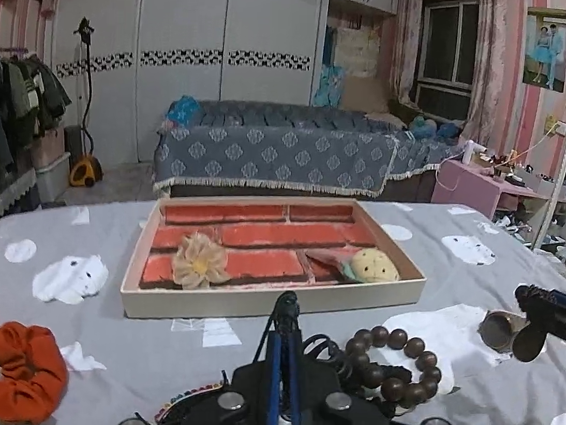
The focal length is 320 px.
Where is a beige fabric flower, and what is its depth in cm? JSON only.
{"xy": [199, 261], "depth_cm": 35.4}
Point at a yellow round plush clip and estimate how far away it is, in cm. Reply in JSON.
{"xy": [372, 266], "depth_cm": 34.4}
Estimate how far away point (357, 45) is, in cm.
315.6
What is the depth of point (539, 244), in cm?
178.3
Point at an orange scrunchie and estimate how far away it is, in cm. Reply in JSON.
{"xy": [23, 371], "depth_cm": 18.5}
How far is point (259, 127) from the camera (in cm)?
149.9
